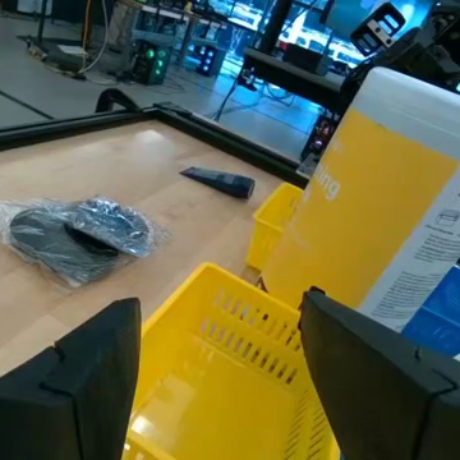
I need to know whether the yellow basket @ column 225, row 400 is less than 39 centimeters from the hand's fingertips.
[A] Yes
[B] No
A
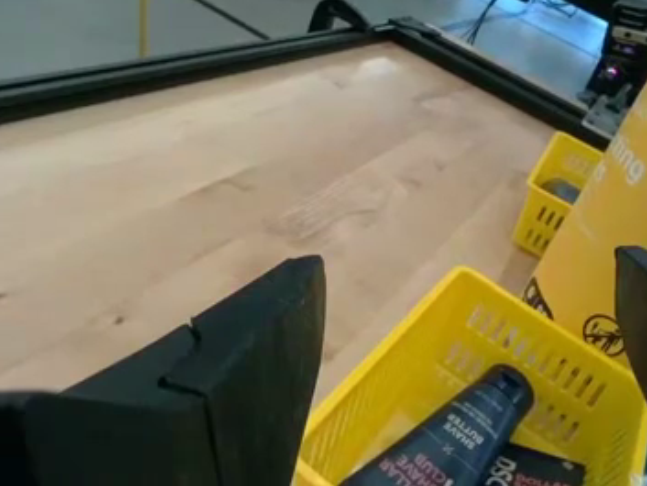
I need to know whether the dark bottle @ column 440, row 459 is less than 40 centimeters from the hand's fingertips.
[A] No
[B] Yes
B
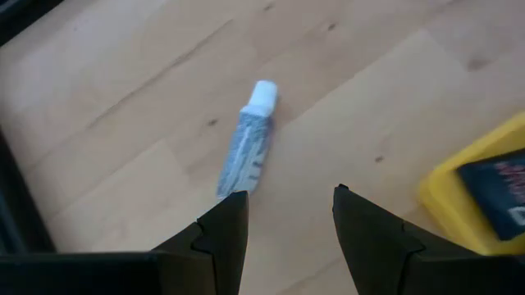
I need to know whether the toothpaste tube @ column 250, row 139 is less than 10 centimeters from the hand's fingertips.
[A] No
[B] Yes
B
